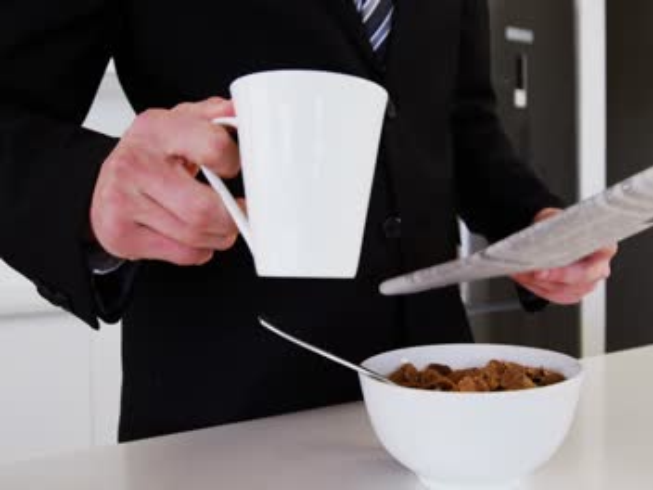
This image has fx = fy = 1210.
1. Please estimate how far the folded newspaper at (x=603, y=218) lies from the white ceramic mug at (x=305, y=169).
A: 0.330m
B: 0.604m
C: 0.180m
C
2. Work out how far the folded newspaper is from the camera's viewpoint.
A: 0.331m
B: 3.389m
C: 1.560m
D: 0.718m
D
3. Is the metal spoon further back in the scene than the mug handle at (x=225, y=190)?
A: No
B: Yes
B
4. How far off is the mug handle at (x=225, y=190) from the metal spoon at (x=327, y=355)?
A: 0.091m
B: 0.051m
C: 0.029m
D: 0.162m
D
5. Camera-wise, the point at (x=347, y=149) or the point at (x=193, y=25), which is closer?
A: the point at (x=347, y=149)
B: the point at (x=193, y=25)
A
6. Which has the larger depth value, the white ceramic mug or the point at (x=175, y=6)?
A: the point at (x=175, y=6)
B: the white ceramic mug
A
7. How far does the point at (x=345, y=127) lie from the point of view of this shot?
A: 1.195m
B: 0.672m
B
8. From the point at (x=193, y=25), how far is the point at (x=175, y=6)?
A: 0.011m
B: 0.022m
B
